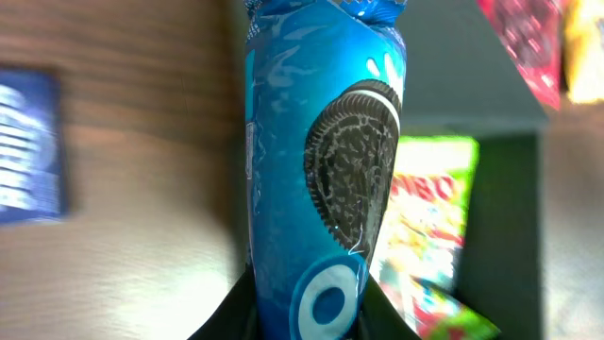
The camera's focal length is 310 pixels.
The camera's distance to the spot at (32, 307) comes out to 17.2 cm.
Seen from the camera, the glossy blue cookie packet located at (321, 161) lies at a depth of 6.2 cm.
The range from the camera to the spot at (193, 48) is 20.1 cm.
